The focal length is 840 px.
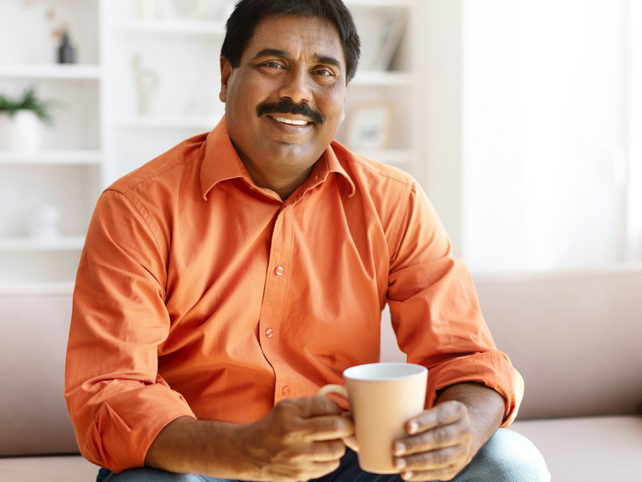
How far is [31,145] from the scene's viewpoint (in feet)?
11.9

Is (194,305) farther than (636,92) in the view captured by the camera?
No

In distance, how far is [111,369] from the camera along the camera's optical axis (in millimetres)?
1181

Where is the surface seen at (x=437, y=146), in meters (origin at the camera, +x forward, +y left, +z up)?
(3.96, -0.55, 0.44)

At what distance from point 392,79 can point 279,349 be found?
9.40 feet

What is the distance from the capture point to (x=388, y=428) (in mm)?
953

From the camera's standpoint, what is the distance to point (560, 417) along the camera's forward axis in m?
1.88

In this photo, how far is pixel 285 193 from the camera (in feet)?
4.85

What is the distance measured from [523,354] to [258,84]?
0.85 metres

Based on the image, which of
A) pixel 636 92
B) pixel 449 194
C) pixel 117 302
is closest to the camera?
pixel 117 302

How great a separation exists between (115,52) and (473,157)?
1.71 m

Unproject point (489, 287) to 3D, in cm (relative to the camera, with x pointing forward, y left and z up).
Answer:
(188, -37, -10)

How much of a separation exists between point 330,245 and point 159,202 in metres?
0.30

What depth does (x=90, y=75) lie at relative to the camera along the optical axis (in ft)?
11.7

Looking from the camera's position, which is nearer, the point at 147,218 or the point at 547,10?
the point at 147,218

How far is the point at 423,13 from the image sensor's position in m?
4.02

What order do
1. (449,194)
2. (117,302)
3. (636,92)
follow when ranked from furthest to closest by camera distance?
(449,194), (636,92), (117,302)

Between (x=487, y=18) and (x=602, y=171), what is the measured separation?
84 cm

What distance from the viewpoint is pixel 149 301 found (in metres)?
1.26

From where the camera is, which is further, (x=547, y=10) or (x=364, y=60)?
(x=364, y=60)

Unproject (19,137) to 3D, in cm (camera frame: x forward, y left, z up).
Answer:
(359, 129, 44)

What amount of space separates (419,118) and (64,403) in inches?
111

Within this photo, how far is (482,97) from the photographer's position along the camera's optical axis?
374 cm
